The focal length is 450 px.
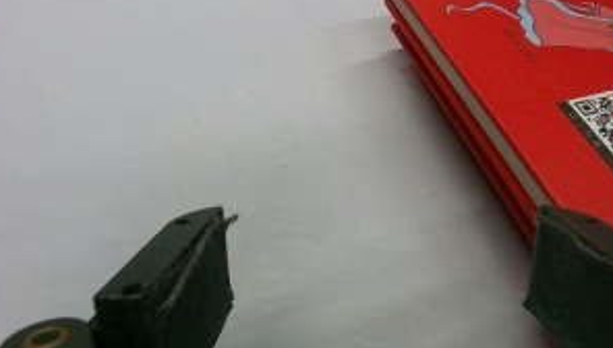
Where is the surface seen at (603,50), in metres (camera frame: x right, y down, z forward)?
(0.098, -0.041, 0.142)

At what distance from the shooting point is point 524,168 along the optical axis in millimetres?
112

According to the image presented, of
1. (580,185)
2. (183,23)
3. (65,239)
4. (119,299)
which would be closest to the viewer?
(119,299)

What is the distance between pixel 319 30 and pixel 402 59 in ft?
0.117

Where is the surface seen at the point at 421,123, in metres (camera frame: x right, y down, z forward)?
(0.042, -0.018, 0.161)

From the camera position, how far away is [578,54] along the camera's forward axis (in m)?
0.140

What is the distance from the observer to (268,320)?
0.115 meters

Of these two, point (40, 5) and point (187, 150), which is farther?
point (40, 5)

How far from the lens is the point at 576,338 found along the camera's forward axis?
2.88 inches

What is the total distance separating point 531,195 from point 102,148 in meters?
0.126

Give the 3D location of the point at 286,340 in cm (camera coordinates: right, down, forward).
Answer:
(-0.5, 4.2, 11.2)

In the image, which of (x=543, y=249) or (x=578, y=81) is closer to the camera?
(x=543, y=249)

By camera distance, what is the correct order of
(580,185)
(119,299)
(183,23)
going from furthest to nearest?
(183,23)
(580,185)
(119,299)

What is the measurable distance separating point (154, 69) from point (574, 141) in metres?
0.140

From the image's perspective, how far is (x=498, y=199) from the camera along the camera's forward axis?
144mm

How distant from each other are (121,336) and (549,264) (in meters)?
0.074

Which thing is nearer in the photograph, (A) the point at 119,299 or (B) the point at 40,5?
(A) the point at 119,299

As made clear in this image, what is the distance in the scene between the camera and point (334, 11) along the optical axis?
193 millimetres

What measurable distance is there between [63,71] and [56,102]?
0.050ft

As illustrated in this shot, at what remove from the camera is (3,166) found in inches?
5.55

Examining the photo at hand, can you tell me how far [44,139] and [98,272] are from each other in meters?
0.052

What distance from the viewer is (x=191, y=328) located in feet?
0.248

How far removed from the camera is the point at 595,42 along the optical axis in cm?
14.4
